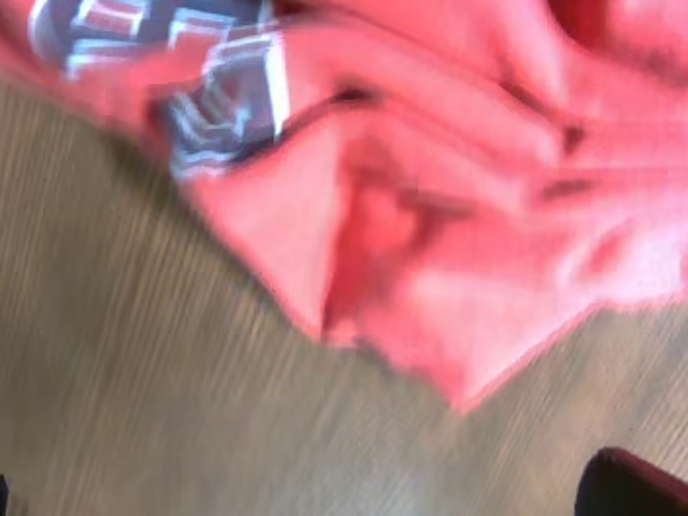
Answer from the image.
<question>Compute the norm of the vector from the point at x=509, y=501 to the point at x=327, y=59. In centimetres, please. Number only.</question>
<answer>16</answer>
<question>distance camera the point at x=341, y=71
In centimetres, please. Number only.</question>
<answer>17</answer>
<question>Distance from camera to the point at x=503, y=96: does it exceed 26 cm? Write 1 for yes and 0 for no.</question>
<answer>0</answer>
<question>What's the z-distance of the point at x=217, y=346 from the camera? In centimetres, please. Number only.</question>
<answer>20</answer>
